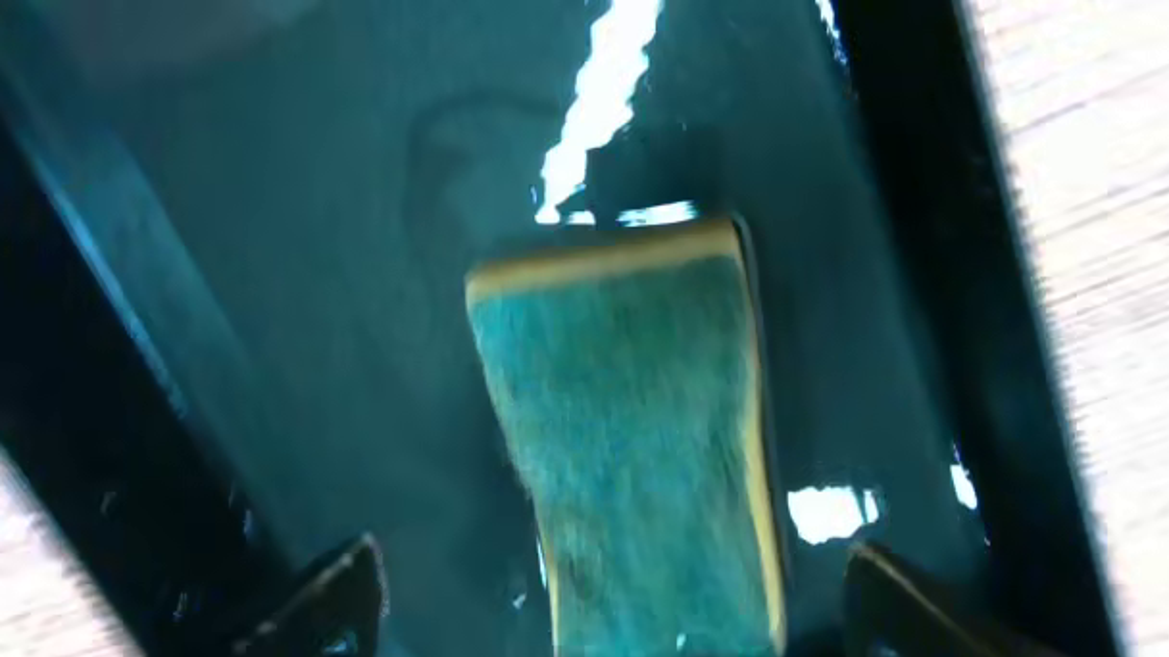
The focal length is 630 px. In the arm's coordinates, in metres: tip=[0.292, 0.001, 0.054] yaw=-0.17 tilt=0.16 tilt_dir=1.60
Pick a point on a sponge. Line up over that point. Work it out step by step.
Sponge: at (612, 325)
Going straight down, the gripper lands at: (615, 472)
Offset right in the picture ~ -0.001 m
Offset up in the picture ~ 0.030 m
Picture right, in the arm's axes = (cos(yaw), sin(yaw)) = (cos(-0.17), sin(-0.17)) = (0.986, -0.169)
Picture up, in the arm's axes = (-sin(yaw), cos(yaw)) = (0.169, 0.986)
Move = offset right * picture right + offset up * picture up = -0.001 * (0.986, -0.169) + 0.030 * (0.169, 0.986) = (0.004, 0.030) m
New position = tip + move = (0.292, 0.001) + (0.004, 0.030) = (0.296, 0.031) m
Distance to move = sqrt(0.004**2 + 0.030**2) = 0.030 m
Lined up already (within 0.02 m)? 0.030 >= 0.02, so no
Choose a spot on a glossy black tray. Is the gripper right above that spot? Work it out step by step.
Glossy black tray: at (283, 175)
Going straight down, the gripper lands at: (615, 472)
Offset right in the picture ~ -0.078 m
Offset up in the picture ~ 0.058 m
Picture right, in the arm's axes = (cos(yaw), sin(yaw)) = (cos(-0.17), sin(-0.17)) = (0.986, -0.169)
Picture up, in the arm's axes = (-sin(yaw), cos(yaw)) = (0.169, 0.986)
Move = offset right * picture right + offset up * picture up = -0.078 * (0.986, -0.169) + 0.058 * (0.169, 0.986) = (-0.067, 0.070) m
New position = tip + move = (0.292, 0.001) + (-0.067, 0.070) = (0.225, 0.071) m
Distance to move = sqrt((-0.067)**2 + 0.070**2) = 0.097 m
Lined up (within 0.02 m)? 0.097 >= 0.02, so no
